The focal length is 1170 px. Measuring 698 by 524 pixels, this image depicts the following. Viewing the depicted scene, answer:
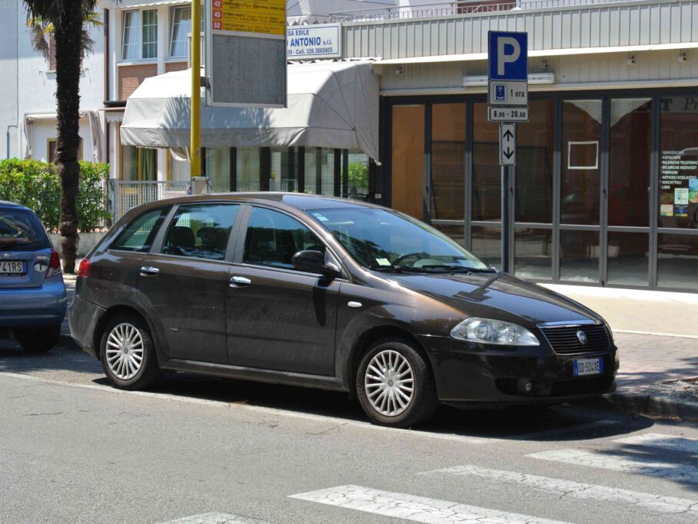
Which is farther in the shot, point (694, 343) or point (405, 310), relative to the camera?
point (694, 343)

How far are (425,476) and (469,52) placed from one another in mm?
12750

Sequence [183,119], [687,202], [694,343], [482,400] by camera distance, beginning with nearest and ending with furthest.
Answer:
1. [482,400]
2. [694,343]
3. [687,202]
4. [183,119]

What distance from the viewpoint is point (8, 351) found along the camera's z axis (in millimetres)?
12761

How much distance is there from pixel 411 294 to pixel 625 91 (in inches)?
400

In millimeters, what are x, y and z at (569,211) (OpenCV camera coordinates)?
(3426, -782, 18090)

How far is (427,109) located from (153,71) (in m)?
10.5

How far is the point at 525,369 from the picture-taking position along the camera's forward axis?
810 cm

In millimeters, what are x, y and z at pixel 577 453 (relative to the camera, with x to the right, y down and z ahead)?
(1525, 1275, 7784)

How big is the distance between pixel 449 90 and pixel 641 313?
552cm

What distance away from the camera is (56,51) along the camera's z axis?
19.6m

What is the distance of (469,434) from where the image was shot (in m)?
8.40

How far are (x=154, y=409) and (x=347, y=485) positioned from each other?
2940 mm

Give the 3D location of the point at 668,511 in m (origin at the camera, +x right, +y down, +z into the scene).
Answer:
(1.69, 1.31, 6.15)

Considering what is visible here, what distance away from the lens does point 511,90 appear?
37.4 feet

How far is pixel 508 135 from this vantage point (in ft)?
37.4

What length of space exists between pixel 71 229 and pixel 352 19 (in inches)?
240

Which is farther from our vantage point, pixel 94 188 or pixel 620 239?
pixel 94 188

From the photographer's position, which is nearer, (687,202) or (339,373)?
(339,373)

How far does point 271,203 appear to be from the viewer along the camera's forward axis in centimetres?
942

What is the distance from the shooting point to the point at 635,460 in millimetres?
7600

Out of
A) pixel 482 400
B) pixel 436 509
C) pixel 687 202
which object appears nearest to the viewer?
pixel 436 509

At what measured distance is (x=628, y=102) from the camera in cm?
1746
